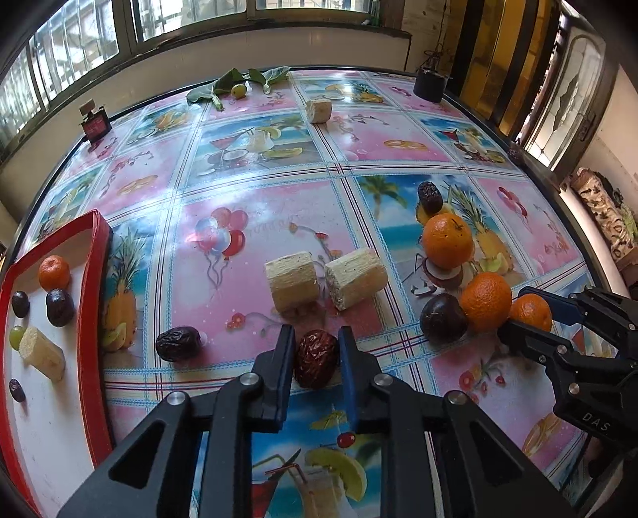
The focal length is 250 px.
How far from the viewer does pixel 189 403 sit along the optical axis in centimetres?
6.4

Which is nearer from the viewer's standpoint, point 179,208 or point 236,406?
point 236,406

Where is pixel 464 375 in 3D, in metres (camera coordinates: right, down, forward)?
(0.087, 0.062, 0.116)

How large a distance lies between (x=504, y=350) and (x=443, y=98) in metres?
0.48

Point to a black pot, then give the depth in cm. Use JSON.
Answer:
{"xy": [430, 84], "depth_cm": 30.5}

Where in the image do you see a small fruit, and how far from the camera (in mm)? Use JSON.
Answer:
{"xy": [238, 90], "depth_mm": 284}

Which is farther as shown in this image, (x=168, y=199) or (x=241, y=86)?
(x=241, y=86)

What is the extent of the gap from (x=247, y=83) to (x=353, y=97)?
19.3 centimetres

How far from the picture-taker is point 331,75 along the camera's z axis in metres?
0.35

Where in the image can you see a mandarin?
(54, 272)

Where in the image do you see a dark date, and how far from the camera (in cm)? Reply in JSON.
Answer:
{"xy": [178, 344], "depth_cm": 10.5}

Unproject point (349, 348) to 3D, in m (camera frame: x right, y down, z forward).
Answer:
(0.013, 0.033, 0.097)

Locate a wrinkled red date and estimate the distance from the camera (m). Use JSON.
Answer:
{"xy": [316, 361], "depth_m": 0.105}

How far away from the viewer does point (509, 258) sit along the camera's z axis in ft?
0.52

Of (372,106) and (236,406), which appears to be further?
(372,106)

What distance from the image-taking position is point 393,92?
0.33 meters

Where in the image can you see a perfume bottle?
[95,122]

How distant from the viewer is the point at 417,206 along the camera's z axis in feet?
0.59

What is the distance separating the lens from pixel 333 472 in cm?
9.0

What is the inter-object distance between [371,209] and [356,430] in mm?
148

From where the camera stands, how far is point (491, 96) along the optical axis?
29.95 inches

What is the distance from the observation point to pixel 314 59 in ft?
2.71

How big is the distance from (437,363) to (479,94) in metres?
1.34
